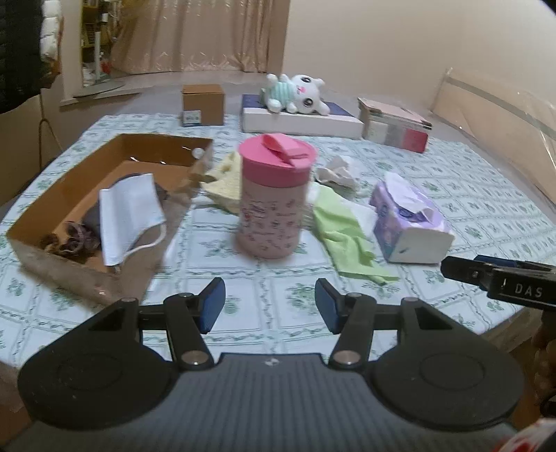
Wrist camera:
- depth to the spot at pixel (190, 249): 0.32 m.
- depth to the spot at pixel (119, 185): 0.34 m.
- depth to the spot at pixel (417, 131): 0.71 m.
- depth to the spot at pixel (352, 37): 1.25 m.
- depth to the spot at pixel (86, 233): 0.28 m.
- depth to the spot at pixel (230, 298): 0.27 m.
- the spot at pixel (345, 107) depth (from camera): 1.06 m.
